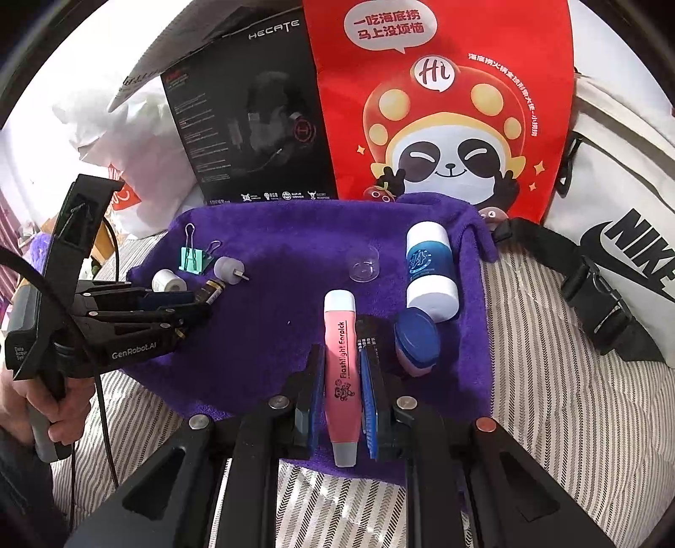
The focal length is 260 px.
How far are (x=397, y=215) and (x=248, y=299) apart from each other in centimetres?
15.0

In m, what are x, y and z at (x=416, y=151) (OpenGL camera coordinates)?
(0.065, 0.119, -0.199)

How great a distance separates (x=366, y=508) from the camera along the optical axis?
106mm

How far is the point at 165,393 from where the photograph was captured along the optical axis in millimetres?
155

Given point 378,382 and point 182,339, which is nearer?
point 378,382

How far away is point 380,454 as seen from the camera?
0.065 m

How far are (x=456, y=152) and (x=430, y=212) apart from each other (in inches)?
2.38

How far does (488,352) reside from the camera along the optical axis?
12.4 centimetres

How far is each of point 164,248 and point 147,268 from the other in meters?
0.034

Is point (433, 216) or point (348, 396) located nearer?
point (348, 396)

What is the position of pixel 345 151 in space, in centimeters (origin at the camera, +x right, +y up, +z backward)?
(0.3, 12.9, -22.5)

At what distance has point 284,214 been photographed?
0.255 metres

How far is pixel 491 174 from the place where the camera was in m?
0.192

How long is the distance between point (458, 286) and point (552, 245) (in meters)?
0.126

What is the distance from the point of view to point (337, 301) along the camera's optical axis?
0.134 meters

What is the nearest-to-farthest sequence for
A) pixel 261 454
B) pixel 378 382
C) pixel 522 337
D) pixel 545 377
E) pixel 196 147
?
pixel 261 454 < pixel 378 382 < pixel 545 377 < pixel 522 337 < pixel 196 147

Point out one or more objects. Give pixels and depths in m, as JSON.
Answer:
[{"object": "pink flashlight earpick", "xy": [343, 371], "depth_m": 0.113}]

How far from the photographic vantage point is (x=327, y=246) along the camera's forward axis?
0.244 meters
